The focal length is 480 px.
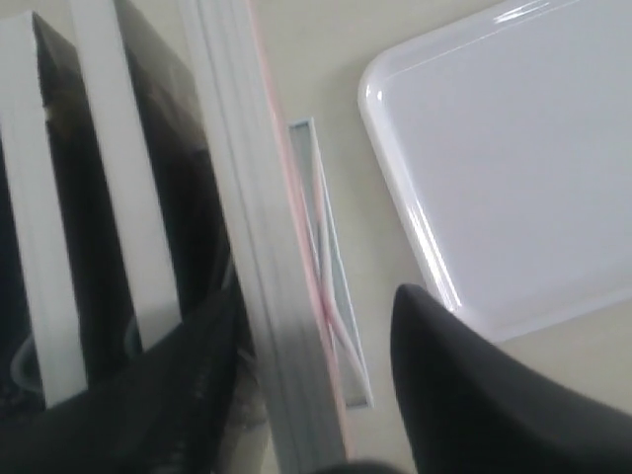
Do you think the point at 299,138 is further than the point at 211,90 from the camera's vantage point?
Yes

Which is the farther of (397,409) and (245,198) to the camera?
(397,409)

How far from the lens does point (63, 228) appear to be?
0.392 ft

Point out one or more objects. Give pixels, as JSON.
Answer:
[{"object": "rack wire", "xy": [325, 266]}]

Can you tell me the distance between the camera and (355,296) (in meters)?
0.322

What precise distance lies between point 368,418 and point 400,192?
149 millimetres

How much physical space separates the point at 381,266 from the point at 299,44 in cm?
16.0

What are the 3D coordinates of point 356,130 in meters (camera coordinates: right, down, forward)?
(0.029, -0.057, 0.327)

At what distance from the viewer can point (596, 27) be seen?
0.310 meters

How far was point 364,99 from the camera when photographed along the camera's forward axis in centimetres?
32.2

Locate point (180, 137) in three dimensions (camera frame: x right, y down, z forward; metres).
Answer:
(-0.042, -0.024, 0.153)

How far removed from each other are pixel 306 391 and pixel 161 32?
1.005 feet

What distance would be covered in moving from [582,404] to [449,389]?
0.79 inches

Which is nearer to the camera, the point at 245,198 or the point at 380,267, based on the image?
the point at 245,198

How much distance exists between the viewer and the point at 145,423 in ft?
0.198

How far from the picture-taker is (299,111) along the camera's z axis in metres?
0.332

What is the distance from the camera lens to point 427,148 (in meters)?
0.319

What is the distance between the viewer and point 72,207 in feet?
0.413
